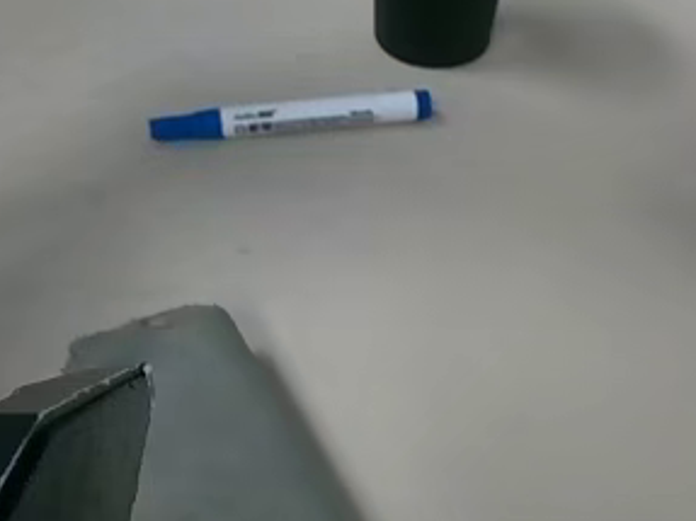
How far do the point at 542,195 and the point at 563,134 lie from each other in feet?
0.155

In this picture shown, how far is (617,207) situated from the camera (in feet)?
1.292

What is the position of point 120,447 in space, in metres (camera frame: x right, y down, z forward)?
(-0.023, 0.019, 0.095)

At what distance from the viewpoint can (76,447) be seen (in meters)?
0.082

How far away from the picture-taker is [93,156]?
403 mm

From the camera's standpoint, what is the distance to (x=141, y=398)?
102 mm

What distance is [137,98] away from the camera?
43.5 centimetres

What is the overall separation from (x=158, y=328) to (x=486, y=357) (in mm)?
112

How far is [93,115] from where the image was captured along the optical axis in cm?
42.4

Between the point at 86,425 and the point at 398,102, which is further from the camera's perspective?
the point at 398,102

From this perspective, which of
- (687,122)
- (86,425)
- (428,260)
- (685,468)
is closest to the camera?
(86,425)

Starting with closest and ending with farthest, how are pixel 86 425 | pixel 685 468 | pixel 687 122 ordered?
pixel 86 425 < pixel 685 468 < pixel 687 122

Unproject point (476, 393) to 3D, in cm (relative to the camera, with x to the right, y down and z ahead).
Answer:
(4.3, 4.5, 31.7)

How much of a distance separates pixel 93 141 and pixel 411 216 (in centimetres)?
14.1

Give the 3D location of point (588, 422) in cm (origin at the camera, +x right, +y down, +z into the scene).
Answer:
(7.9, 5.4, 31.1)

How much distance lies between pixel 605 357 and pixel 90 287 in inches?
7.31

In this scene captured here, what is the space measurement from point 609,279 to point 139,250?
0.587ft

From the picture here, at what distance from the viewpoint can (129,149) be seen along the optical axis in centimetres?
40.8

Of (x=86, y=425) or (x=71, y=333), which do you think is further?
(x=71, y=333)

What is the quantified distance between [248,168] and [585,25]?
8.35 inches

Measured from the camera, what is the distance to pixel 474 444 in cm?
30.2

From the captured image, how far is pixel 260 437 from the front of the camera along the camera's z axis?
0.288 m
